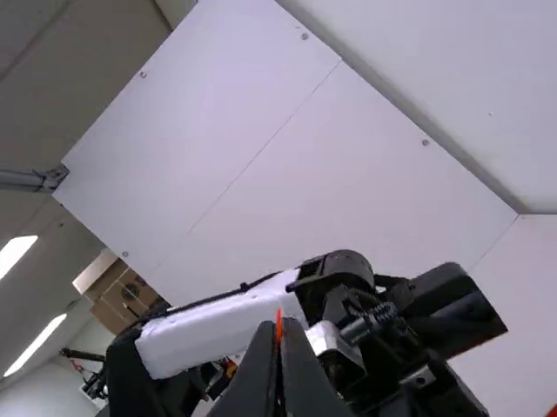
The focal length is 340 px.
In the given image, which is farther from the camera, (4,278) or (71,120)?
(4,278)

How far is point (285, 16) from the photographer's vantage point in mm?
871

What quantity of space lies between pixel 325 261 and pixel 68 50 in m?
1.95

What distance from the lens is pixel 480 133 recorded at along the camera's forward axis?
29.93 inches

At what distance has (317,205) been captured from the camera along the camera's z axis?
0.88 m

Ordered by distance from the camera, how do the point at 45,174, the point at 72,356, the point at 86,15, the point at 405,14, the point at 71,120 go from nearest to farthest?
the point at 405,14 → the point at 45,174 → the point at 86,15 → the point at 71,120 → the point at 72,356

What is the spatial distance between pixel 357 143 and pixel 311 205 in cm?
19.7

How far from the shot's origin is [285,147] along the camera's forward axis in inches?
34.52

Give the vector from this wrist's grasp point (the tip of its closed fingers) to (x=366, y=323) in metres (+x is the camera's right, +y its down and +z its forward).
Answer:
(0.054, 0.034, 0.117)

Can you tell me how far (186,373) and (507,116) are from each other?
0.72 meters

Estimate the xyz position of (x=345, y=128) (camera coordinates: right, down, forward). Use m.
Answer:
(0.167, -0.216, 0.872)

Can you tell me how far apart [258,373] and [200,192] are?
2.787 ft

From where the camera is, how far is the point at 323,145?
2.868 ft

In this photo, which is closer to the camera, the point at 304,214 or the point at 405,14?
the point at 405,14

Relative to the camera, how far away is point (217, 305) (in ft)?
1.09

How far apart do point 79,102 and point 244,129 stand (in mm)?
1606

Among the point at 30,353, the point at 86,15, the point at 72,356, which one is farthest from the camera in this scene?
the point at 72,356

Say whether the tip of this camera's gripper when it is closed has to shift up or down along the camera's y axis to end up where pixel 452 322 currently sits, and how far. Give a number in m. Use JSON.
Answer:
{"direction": "down", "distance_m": 0.055}

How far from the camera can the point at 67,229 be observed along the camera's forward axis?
3138 mm

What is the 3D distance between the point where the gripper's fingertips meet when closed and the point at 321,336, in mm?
125

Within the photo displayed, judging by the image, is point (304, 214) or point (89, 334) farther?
point (89, 334)

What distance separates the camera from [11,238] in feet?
8.40

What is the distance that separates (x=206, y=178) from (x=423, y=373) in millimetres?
747

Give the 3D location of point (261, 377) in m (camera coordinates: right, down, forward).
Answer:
(-0.003, 0.031, 0.063)

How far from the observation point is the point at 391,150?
0.87 m

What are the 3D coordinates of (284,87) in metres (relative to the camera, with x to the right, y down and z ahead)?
(0.011, -0.322, 0.875)

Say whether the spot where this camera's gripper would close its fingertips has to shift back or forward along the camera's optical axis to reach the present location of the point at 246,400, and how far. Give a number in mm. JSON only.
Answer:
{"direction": "back", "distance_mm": 39}
